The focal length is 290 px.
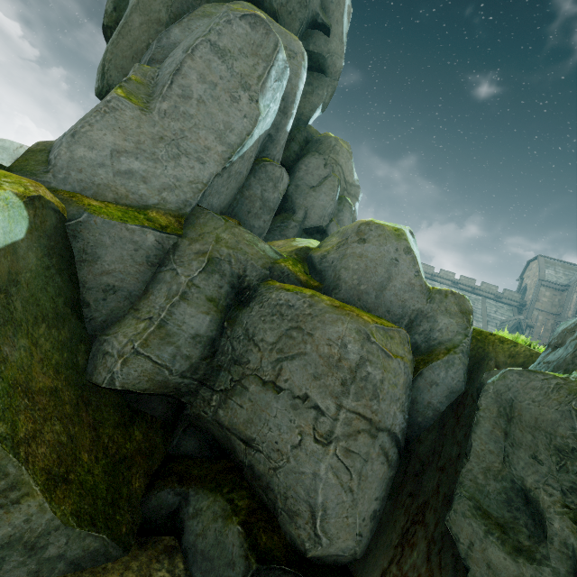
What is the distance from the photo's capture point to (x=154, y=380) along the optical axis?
5910mm

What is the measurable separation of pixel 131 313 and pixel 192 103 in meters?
6.23

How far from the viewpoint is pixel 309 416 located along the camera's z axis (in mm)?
5562

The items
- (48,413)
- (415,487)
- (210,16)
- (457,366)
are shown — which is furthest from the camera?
(210,16)

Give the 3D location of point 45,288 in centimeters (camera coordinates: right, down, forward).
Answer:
(-471, 1, 560)

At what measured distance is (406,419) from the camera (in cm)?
646

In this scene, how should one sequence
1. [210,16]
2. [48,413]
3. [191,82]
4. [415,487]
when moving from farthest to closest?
[210,16]
[191,82]
[415,487]
[48,413]

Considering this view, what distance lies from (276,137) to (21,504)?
41.6 ft

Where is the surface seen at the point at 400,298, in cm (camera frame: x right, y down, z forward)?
(288, 27, 741)

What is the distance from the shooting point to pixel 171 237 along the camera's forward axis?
7234 mm

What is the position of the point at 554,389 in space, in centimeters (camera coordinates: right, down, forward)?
(420, 159, 455)

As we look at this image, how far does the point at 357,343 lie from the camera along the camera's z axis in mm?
5570

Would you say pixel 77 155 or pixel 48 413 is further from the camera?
pixel 77 155

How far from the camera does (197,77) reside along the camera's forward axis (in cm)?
834

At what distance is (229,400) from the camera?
6559 mm

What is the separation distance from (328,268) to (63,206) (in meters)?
6.35

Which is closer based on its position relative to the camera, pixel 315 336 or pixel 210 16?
pixel 315 336

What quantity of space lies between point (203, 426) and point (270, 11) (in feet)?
53.4

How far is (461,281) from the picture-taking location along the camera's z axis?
44.1m

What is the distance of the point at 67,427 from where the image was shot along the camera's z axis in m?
5.25

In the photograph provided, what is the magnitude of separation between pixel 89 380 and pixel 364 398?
5.51 m

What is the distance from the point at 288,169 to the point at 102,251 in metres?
11.3
